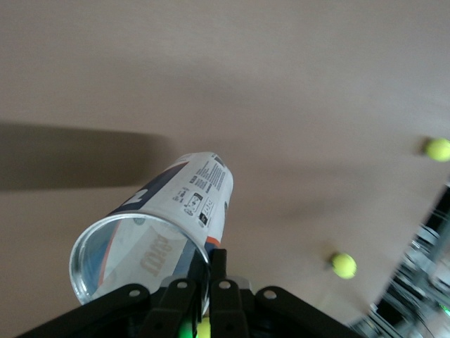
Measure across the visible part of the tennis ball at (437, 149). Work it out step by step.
Physical span ≈ 6.9 cm
Endpoints: (437, 138), (437, 160)
Span in the image = 160 - 138 = 22 px
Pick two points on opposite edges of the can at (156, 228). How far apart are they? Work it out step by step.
Physical span ≈ 7.8 cm
Endpoints: (91, 225), (222, 231)
Span in the image = √((222 - 91)² + (231 - 225)²) = 131 px
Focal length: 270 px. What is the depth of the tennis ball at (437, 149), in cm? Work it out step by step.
Distance = focal length · physical span / span in the image = 270 · 6.9 / 22 = 84.7 cm
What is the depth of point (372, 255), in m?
0.998
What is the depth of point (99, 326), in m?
0.095
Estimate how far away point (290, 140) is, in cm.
50.7
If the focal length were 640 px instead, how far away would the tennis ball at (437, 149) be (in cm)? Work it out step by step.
Distance = focal length · physical span / span in the image = 640 · 6.9 / 22 = 200.7 cm
